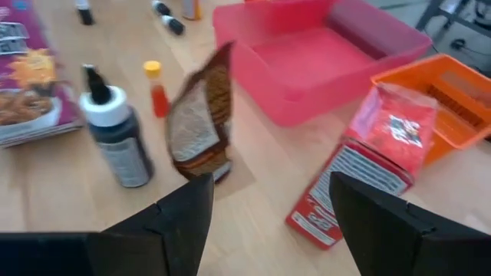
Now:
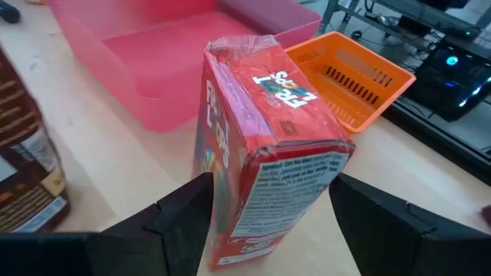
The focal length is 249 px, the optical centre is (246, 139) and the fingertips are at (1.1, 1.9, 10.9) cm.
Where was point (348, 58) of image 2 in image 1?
[455, 80]
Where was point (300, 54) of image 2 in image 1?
[405, 74]
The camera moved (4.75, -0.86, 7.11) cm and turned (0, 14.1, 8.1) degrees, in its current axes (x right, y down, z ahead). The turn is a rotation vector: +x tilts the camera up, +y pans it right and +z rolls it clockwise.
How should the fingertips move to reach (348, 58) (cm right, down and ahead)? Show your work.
In image 1: (455, 80)
Lens distortion: small, but the parallax is too slight for a reliable depth
Depth ≈ 31.0 cm
Right of the camera = (x − centre x) × depth / focal length = (348 − 246) × 31.0 / 249 = 12.7 cm
Down from the camera = (y − centre y) × depth / focal length = (58 − 139) × 31.0 / 249 = -10.1 cm
Offset = (right, down, depth) − fingertips = (12.7, -10.1, 31.0) − (1.1, 1.9, 10.9) = (11.6, -12.0, 20.1) cm
Would the fingertips close on that exact spot? no
